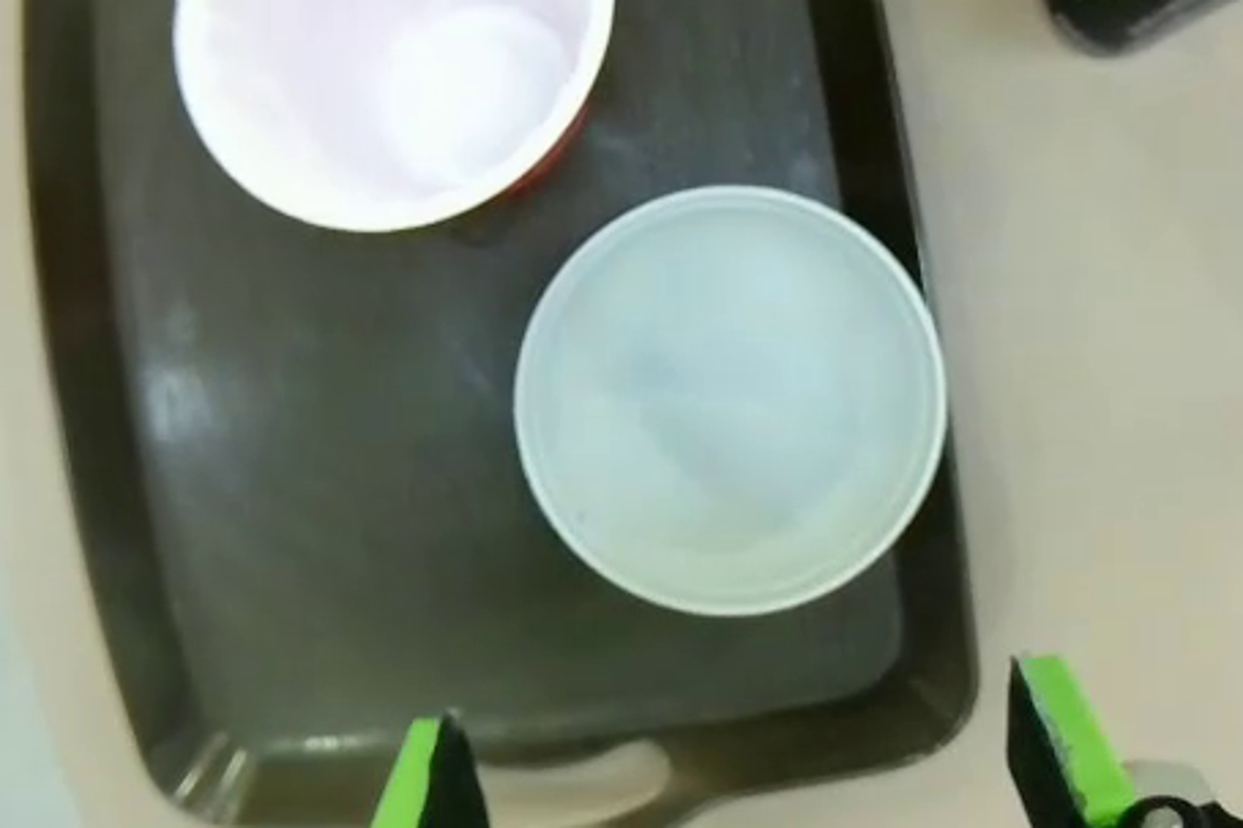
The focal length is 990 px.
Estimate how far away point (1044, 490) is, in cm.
33.0
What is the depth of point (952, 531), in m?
0.314
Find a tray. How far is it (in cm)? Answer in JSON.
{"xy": [323, 553], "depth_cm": 30.3}
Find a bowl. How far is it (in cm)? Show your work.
Location: (730, 378)
Endpoints: (729, 187), (729, 613)
Span in pixels = 613 - 187 = 426 px
True span ≈ 12.2 cm
Depth = focal length × true span / span in pixels = 990 × 12.2 / 426 = 28.4 cm
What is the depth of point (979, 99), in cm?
31.5
